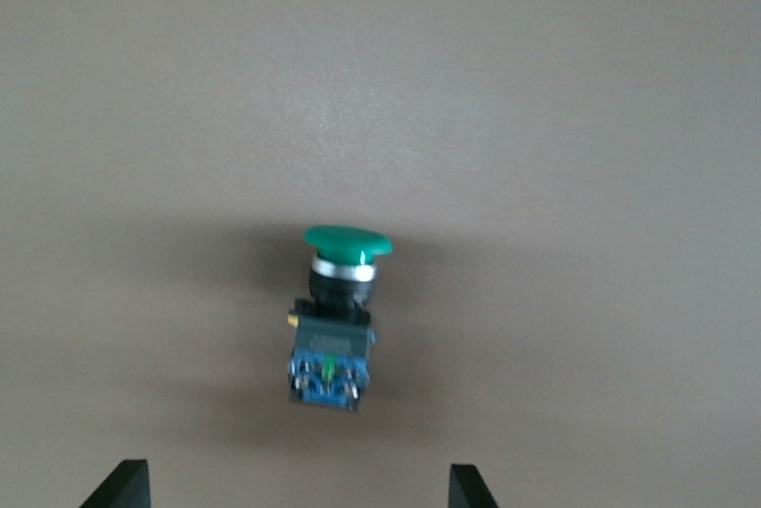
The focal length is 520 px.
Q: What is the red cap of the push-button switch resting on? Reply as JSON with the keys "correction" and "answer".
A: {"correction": "The cap is green, not red.", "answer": "The cap sits on a silver ring at the top of the switch's dark body."}
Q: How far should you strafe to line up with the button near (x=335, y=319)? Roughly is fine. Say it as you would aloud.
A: right by one centimetre
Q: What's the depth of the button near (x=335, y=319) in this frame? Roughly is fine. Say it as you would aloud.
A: twenty-three centimetres
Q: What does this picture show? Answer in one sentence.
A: A push-button switch with a green mushroom-shaped cap and a black and blue body lies on a plain greyish-beige surface, with two dark gripper tips showing at the bottom edge.
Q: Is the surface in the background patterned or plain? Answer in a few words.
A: Plain, with no pattern
